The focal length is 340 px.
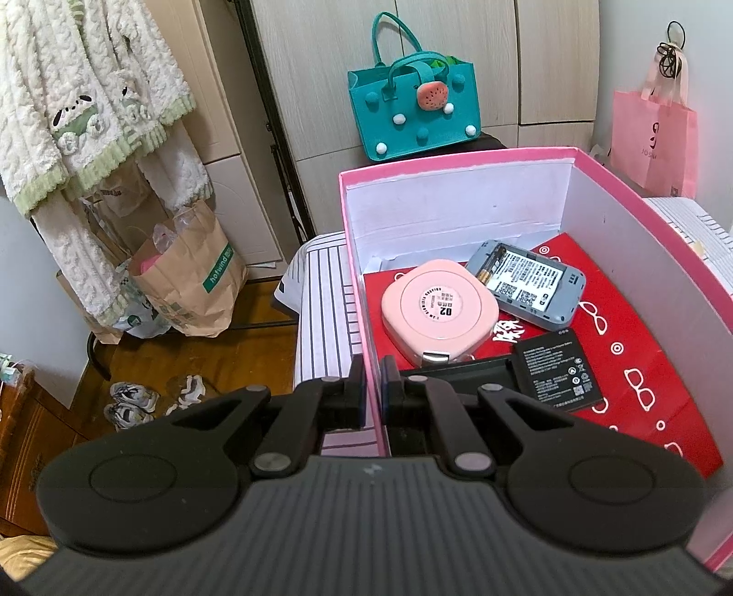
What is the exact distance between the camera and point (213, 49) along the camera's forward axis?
0.748 metres

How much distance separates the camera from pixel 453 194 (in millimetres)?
264

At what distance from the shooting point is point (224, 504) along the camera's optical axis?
1.80 inches

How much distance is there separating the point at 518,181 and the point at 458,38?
30.43 inches

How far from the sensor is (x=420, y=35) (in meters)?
0.733

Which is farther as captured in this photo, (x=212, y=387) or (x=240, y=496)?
(x=212, y=387)

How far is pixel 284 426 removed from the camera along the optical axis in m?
0.072

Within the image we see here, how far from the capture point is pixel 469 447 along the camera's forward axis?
63 millimetres

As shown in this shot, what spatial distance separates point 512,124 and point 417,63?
17.71 inches

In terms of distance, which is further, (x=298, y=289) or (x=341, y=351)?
(x=298, y=289)

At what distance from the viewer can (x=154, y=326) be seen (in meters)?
0.965

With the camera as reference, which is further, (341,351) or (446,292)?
(341,351)

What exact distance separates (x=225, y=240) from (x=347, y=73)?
2.068 ft

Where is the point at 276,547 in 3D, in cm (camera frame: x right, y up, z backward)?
(-1.5, -4.0, -3.9)

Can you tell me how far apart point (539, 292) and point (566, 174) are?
0.114m

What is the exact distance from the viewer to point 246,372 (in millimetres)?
1054

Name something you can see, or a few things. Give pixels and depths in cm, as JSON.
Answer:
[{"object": "pink rounded case", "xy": [439, 314], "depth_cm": 23.3}, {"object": "brown paper bag", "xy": [192, 279], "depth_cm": 86.8}, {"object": "pink box", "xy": [458, 158], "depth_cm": 24.5}, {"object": "flat black battery pack", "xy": [558, 369], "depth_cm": 20.3}]

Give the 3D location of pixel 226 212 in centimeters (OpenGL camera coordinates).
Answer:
(-52.4, 25.8, -112.4)
